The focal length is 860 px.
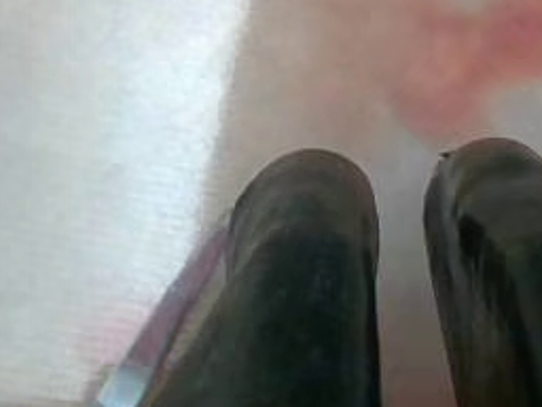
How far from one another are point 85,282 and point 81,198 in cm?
1.3

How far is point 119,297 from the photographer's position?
12.3 centimetres

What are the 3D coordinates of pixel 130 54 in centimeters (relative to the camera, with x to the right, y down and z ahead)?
(-2.1, -2.2, 13.6)

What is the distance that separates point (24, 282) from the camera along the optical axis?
0.399 ft

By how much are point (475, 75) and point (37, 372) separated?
0.084 meters

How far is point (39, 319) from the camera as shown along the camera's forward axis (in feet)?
0.394

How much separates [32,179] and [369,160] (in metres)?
0.050

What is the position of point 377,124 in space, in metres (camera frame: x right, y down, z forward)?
(0.017, -0.013, 0.139)

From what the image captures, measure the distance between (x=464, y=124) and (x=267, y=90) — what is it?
3.3 centimetres

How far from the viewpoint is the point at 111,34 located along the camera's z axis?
5.38 inches

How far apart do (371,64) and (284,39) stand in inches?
0.58

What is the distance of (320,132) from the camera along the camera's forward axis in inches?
5.40

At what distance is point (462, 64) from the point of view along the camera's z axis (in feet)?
0.477

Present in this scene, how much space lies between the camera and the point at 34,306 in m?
0.121

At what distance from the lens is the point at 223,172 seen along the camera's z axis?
13.2 cm

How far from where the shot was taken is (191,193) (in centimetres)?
13.0

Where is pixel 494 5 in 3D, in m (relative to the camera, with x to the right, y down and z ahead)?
(0.039, -0.034, 0.150)
